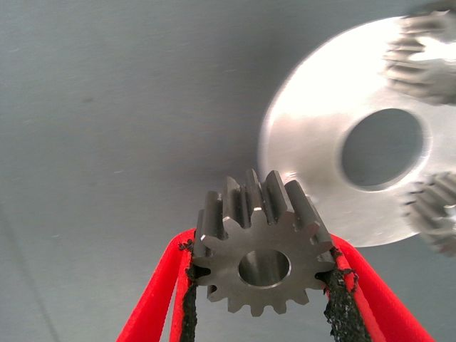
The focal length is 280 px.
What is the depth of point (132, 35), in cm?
13.7
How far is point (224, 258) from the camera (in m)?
0.078
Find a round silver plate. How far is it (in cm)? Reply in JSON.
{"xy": [336, 88], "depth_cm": 14.3}
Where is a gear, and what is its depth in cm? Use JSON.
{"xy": [263, 244], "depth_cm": 7.6}
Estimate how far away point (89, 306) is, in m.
0.224
